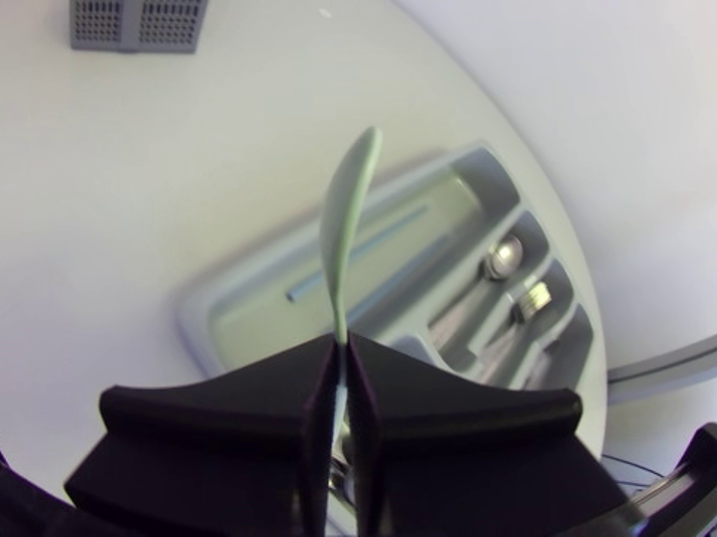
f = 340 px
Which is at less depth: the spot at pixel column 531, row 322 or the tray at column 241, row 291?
the tray at column 241, row 291
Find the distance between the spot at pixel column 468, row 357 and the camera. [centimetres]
24.6 centimetres
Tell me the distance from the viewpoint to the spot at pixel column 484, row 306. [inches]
12.6 inches
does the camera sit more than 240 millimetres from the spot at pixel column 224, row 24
yes
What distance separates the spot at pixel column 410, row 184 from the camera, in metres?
0.268 metres
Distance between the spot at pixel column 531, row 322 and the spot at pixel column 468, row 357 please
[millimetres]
141 millimetres
